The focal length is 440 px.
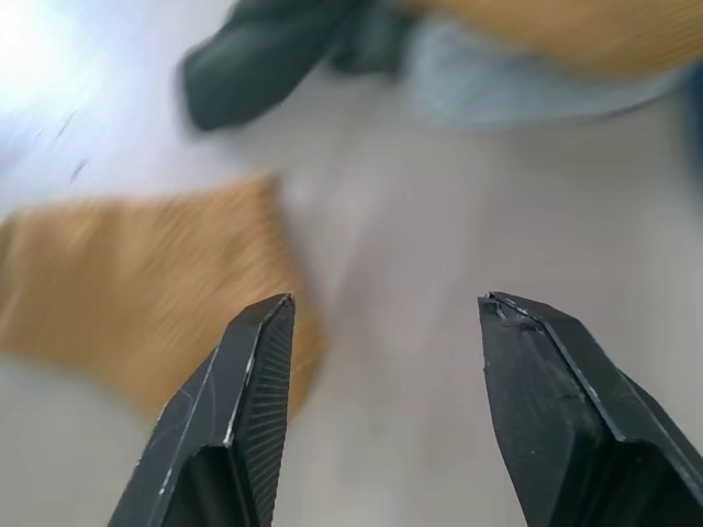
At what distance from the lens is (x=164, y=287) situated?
162mm

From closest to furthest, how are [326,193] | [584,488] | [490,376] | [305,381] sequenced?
[584,488] → [490,376] → [305,381] → [326,193]

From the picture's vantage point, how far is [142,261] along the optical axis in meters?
0.171

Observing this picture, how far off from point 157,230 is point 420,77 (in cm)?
11.7

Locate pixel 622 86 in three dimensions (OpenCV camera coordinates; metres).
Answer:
(0.079, -0.051, 0.123)

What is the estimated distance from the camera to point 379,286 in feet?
0.476

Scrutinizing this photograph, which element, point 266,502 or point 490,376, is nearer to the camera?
point 266,502

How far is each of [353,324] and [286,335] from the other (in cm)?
5.5

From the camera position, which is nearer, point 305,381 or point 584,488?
point 584,488

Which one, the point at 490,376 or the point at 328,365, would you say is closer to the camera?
the point at 490,376

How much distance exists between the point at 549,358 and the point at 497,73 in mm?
99

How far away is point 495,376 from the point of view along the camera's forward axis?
0.090 m

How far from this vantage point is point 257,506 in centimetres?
6.5

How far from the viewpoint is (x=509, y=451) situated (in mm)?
81

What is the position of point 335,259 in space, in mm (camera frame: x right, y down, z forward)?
(-4, -1, 154)

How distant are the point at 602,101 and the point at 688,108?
2.4cm

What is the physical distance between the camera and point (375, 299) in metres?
0.144

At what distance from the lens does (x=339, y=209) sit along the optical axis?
0.527ft

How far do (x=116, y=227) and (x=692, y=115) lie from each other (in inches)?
8.16

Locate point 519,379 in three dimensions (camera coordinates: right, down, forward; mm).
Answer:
(31, 21, 77)

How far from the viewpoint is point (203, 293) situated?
156 mm

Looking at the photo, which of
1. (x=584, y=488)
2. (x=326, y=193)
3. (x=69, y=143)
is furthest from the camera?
(x=69, y=143)

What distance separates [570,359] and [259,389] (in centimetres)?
4.9
